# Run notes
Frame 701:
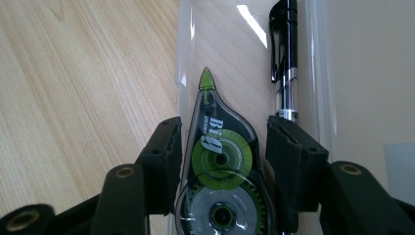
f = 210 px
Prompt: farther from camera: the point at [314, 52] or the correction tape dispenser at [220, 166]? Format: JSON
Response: {"answer": "point at [314, 52]"}

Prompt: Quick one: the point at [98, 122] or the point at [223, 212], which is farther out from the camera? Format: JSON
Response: {"answer": "point at [98, 122]"}

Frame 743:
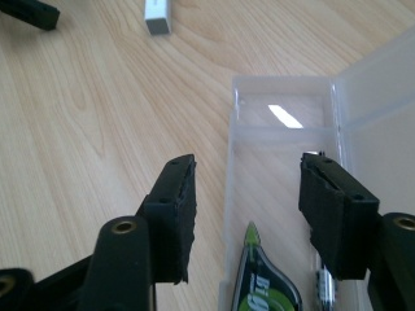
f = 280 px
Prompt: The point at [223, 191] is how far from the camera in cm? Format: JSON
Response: {"answer_cm": 19.0}

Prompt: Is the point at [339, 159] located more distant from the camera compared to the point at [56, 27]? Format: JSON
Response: {"answer": false}

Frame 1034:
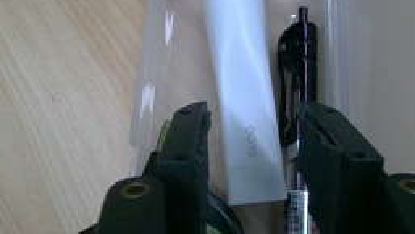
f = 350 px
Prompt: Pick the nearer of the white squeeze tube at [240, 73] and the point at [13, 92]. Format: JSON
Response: {"answer": "white squeeze tube at [240, 73]"}

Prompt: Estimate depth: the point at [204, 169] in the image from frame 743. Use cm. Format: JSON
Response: {"answer_cm": 19.8}

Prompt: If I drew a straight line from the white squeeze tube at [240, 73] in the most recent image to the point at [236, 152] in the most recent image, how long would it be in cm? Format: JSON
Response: {"answer_cm": 2.5}

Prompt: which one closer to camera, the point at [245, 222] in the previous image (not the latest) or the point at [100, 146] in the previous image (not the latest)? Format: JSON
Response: {"answer": "point at [245, 222] in the previous image (not the latest)"}

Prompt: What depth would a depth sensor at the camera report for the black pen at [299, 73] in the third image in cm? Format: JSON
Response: {"answer_cm": 13.8}

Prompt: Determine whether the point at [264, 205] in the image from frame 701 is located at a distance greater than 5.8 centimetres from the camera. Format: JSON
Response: {"answer": true}

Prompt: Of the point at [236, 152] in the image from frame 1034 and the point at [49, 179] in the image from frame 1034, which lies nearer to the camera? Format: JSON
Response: {"answer": "point at [236, 152] in the image from frame 1034"}

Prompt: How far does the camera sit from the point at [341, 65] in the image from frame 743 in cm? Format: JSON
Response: {"answer_cm": 21.9}

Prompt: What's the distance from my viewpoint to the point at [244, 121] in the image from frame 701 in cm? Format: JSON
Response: {"answer_cm": 9.2}

